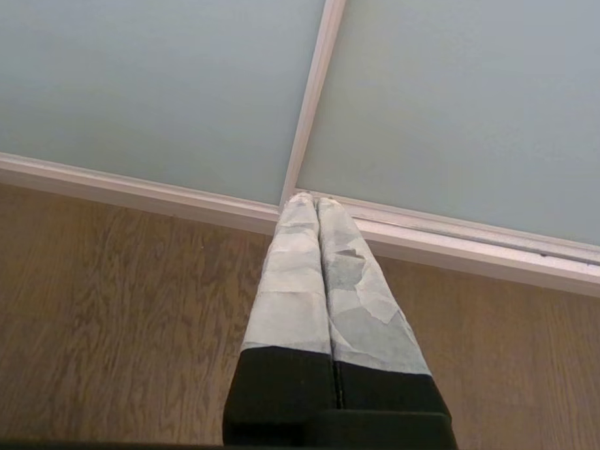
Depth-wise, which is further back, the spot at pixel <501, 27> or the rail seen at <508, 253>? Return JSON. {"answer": "rail seen at <508, 253>"}
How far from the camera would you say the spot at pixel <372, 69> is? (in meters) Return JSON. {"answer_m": 0.44}
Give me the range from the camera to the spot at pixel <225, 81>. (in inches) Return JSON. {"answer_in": 18}
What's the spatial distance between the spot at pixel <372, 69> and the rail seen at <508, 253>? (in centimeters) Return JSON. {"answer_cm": 51}
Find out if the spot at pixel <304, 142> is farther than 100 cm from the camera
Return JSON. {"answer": false}
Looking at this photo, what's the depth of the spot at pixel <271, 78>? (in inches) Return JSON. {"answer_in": 18}
